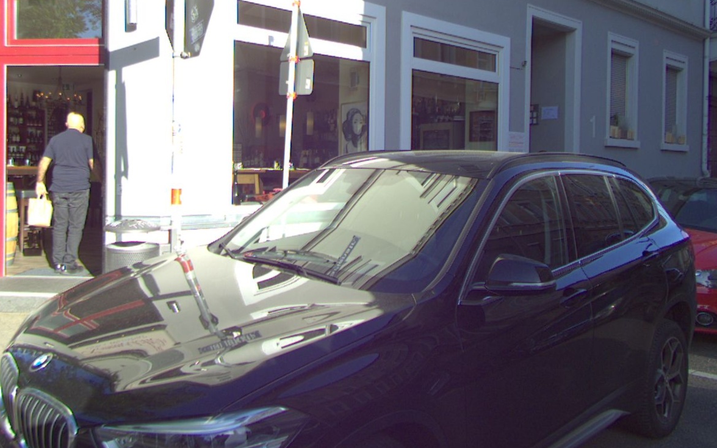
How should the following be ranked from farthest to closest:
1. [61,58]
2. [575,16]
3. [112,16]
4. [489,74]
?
[575,16], [489,74], [61,58], [112,16]

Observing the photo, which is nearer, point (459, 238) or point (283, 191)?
point (283, 191)

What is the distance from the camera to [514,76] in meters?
9.91

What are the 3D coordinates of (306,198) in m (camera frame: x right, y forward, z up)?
(-0.30, 3.48, 0.14)

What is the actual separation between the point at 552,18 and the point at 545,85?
5.05 ft

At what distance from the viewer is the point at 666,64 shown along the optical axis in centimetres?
1391

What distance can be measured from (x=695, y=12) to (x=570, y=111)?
5.88 metres

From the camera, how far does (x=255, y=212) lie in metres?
3.50

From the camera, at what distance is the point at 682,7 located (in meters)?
14.3

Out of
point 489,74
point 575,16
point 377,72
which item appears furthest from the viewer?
point 575,16

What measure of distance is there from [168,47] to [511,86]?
596cm

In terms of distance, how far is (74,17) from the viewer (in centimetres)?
748

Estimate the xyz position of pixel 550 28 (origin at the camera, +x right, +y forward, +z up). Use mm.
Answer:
(3476, 11381, 3459)

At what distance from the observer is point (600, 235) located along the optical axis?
391cm

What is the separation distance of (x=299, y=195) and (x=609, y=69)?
10205 mm

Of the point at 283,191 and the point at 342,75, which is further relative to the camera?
the point at 342,75

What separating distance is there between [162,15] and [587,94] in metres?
8.60

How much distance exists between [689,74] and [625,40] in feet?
10.7

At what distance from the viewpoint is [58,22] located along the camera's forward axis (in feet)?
25.3

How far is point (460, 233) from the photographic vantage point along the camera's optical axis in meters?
4.61

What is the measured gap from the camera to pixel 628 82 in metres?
13.0

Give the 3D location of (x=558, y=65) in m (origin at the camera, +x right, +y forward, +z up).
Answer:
(3.65, 11.58, 2.83)

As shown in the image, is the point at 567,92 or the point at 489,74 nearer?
the point at 489,74
